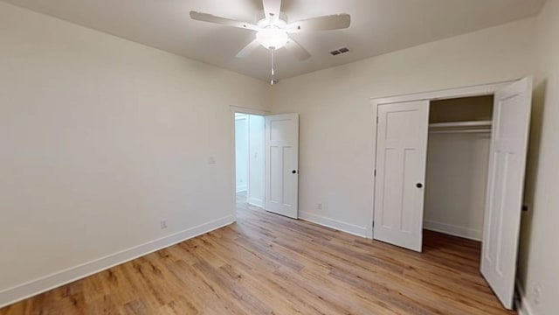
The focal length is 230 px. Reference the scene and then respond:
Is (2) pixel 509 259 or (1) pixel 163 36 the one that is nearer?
(2) pixel 509 259

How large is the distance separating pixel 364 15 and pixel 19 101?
3.38 metres

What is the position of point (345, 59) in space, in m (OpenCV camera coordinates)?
(0.98, -1.46, 3.46)

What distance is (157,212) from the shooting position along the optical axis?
323cm

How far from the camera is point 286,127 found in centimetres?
445

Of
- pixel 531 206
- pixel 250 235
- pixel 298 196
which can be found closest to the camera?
pixel 531 206

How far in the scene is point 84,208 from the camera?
259 cm

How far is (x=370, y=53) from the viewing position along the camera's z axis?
10.7ft

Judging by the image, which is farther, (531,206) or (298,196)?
(298,196)

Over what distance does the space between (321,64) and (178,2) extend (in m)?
2.25

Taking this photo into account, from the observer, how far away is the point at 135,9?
220 centimetres

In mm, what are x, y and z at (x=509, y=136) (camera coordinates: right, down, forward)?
(2120, -197, 2143)

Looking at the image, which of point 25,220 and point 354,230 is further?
point 354,230

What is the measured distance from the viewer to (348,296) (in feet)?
7.45

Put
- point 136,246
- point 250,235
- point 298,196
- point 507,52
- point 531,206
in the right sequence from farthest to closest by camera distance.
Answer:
point 298,196 → point 250,235 → point 136,246 → point 507,52 → point 531,206

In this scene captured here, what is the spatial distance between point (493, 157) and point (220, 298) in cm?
312

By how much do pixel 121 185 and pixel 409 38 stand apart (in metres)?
3.92

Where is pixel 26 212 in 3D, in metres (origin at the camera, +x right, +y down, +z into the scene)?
(-2.45, 0.53, 2.25)

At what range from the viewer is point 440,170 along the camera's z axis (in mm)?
3777

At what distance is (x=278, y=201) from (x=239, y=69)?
2596 mm

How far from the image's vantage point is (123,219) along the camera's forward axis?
2.90 m

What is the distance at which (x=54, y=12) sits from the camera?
2.24 metres

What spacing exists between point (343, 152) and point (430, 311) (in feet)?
7.44
